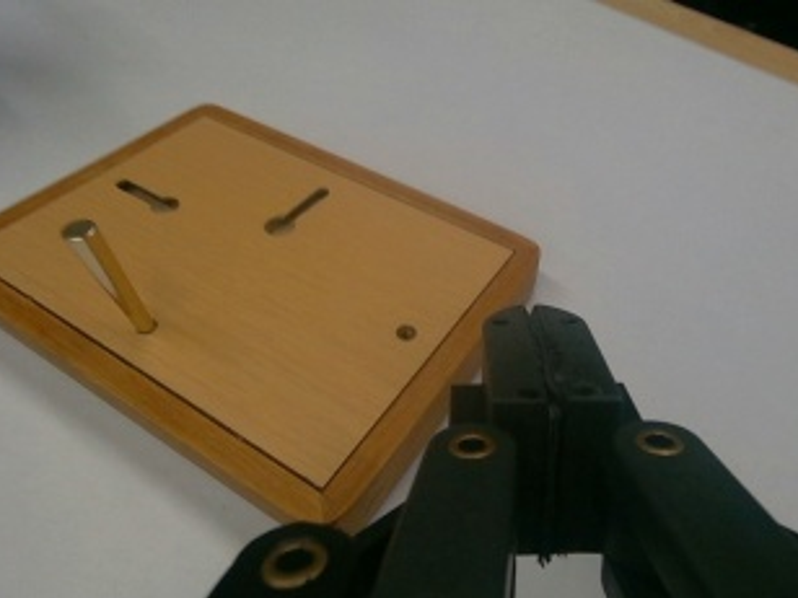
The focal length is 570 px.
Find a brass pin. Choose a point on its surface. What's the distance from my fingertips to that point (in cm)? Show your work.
Where the fingertips would meet: at (525, 343), depth ≈ 11.2 cm
Brass pin: at (112, 275), depth ≈ 15.6 cm
Forward = object depth - fingertip depth = 15.6 - 11.2 = 4.4 cm
Right of the fingertips ≈ -11.1 cm
Down from the fingertips ≈ -1.6 cm
Straight-line distance = √(forward² + right² + down²) = √(4.4² + (-11.1)² + (-1.6)²) = 12.0 cm
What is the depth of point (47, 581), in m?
0.14
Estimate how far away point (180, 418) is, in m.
0.15
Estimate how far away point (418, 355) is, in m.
0.17
